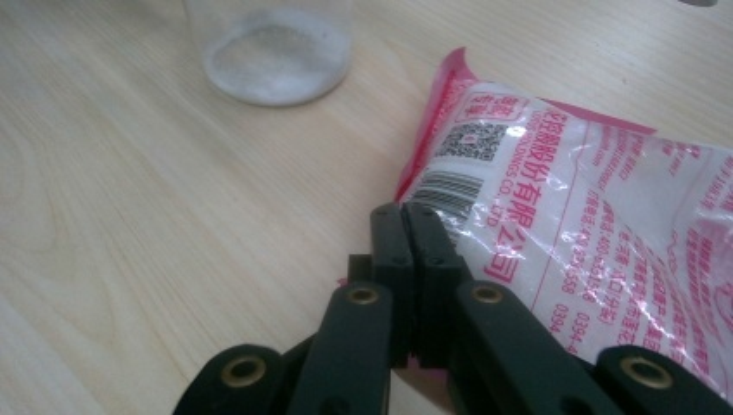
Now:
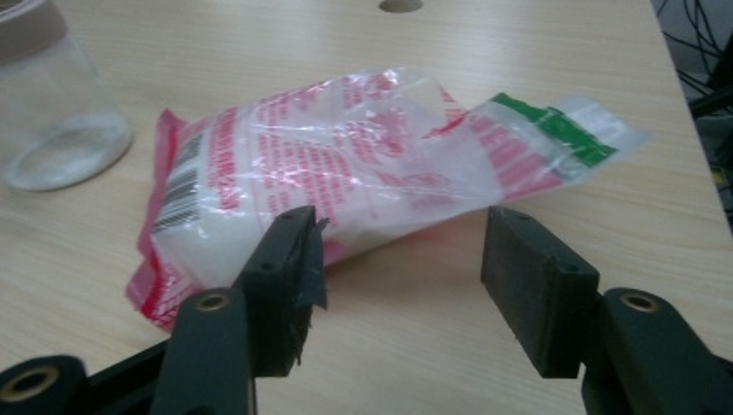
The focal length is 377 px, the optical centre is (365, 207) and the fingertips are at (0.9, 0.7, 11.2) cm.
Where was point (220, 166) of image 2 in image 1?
[514, 204]
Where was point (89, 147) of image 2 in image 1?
[300, 63]
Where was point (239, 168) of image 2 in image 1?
[539, 227]
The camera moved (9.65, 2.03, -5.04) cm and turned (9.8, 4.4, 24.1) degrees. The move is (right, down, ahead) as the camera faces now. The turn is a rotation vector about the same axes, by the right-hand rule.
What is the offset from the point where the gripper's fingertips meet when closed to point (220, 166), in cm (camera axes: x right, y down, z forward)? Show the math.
Same point in image 1: (514, 204)
Lens distortion: small
With the camera's turn undone = (514, 204) rotated by (-9.8, -4.4, -24.1) degrees = (482, 213)
Disparity in x = 482 - 220 = 262 px
Pixels from centre = 482 - 365 = 117 px
Depth = (focal length × move right - pixels from centre × move ahead) / disparity = (377 × 9.65 - 117 × (-5.04)) / 262 = (3638.05 - (-589.68)) / 262 = 4227.73 / 262 = 16.1 cm
Right of the camera = (x - centre x) × depth / focal length = (220 - 365) × 16.1 / 377 = -6.2 cm
Down from the camera = (y - centre y) × depth / focal length = (166 - 207) × 16.1 / 377 = -1.8 cm
From the fingertips = (right, down, depth) - fingertips = (-6.2, -1.8, 16.1) - (0.9, 0.7, 11.2) = (-7.1, -2.5, 4.9) cm
Between the fingers? no
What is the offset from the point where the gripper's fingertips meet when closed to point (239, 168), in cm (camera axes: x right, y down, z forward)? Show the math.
Same point in image 1: (539, 227)
Lens distortion: small
With the camera's turn undone = (539, 227) rotated by (-9.8, -4.4, -24.1) degrees = (513, 223)
Disparity in x = 513 - 239 = 274 px
Pixels from centre = 513 - 365 = 148 px
Depth = (focal length × move right - pixels from centre × move ahead) / disparity = (377 × 9.65 - 148 × (-5.04)) / 274 = (3638.05 - (-745.92)) / 274 = 4383.97 / 274 = 16.0 cm
Right of the camera = (x - centre x) × depth / focal length = (239 - 365) × 16.0 / 377 = -5.3 cm
Down from the camera = (y - centre y) × depth / focal length = (168 - 207) × 16.0 / 377 = -1.7 cm
From the fingertips = (right, down, depth) - fingertips = (-5.3, -1.7, 16.0) - (0.9, 0.7, 11.2) = (-6.2, -2.4, 4.8) cm
Between the fingers? no
